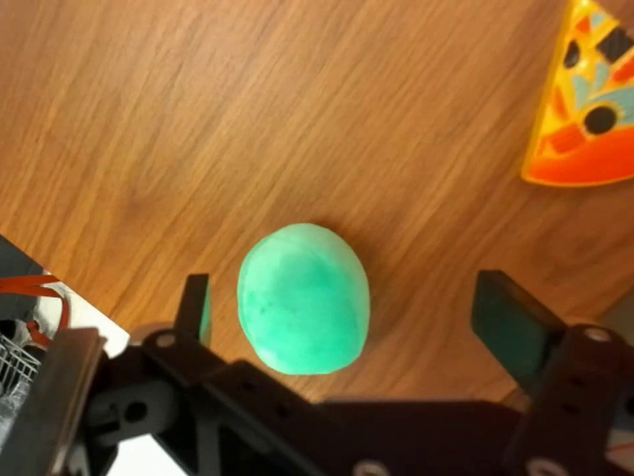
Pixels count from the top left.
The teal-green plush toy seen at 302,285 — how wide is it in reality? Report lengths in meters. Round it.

0.06 meters

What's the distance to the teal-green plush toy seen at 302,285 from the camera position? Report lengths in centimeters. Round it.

21 centimeters

